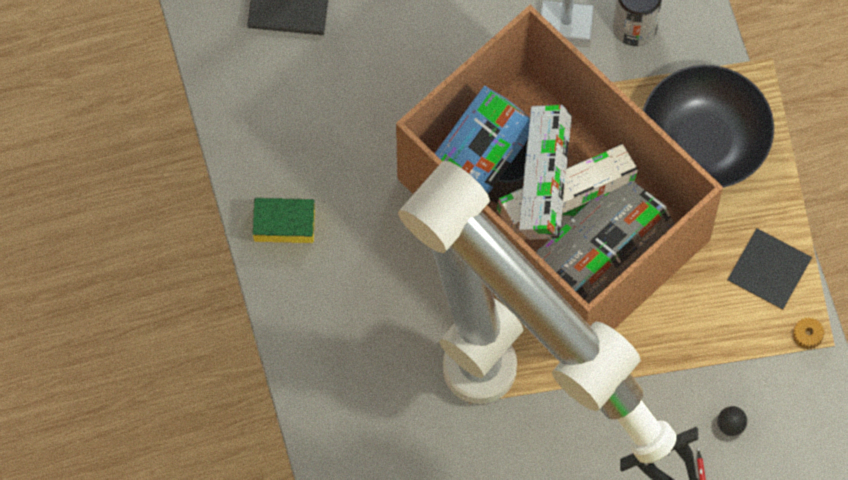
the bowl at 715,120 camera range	4.8 m
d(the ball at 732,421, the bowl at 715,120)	0.5 m
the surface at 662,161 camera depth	4.6 m
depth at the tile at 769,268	4.7 m
